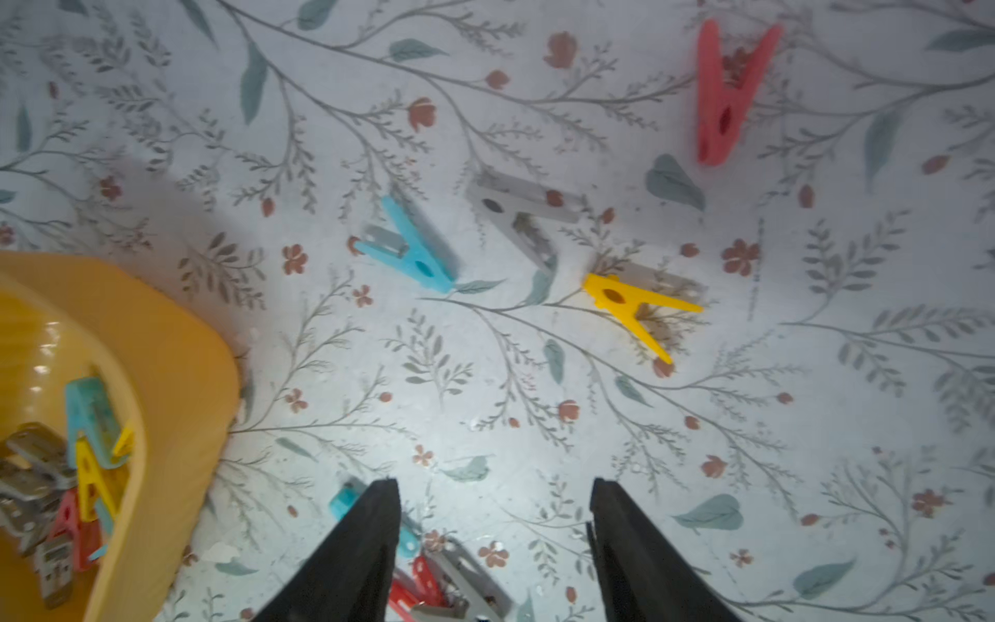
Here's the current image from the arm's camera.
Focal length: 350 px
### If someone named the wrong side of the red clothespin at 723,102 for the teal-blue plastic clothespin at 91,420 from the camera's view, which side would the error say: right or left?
right

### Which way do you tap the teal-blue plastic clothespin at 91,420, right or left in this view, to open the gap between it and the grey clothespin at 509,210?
left

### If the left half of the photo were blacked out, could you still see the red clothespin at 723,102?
yes

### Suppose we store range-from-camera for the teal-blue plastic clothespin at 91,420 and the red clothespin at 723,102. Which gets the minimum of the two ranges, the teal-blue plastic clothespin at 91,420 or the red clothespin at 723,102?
the red clothespin

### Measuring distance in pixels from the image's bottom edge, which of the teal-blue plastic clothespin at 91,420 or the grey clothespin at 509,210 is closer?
the teal-blue plastic clothespin

